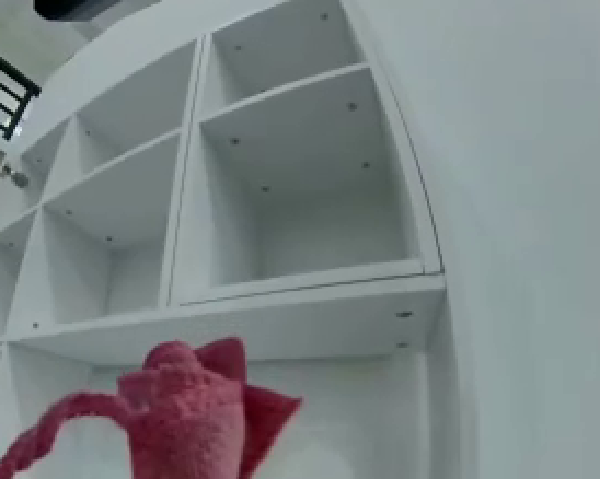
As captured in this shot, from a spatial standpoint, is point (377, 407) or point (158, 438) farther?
point (377, 407)

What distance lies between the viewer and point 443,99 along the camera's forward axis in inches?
28.03

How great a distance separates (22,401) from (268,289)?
0.522 meters

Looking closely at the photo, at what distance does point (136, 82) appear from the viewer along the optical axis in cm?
71.6

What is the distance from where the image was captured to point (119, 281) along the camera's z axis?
0.705m

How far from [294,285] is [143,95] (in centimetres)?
68.8

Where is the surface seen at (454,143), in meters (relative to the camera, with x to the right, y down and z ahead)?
(0.287, -0.186, 0.648)

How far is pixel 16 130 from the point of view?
2.005m

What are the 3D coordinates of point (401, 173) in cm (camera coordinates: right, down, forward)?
(10.5, -6.9, 36.5)

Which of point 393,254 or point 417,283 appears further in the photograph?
point 393,254

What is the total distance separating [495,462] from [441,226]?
33.0 centimetres

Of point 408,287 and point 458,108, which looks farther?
point 458,108

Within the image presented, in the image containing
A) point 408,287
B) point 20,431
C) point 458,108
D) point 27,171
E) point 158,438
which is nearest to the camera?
point 158,438

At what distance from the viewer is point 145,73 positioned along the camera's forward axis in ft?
2.309

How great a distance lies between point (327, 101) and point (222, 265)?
0.884 feet

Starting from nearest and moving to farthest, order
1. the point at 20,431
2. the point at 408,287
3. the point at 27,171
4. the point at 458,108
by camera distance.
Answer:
the point at 408,287 < the point at 20,431 < the point at 458,108 < the point at 27,171

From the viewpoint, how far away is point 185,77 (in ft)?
2.396

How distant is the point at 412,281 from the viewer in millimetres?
278

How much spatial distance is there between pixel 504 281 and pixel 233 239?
416 millimetres

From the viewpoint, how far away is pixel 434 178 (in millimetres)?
335

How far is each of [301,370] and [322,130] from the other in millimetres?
365

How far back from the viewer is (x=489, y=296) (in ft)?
1.610

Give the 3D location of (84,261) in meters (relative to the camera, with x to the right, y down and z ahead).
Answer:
(-0.477, 0.024, 0.652)
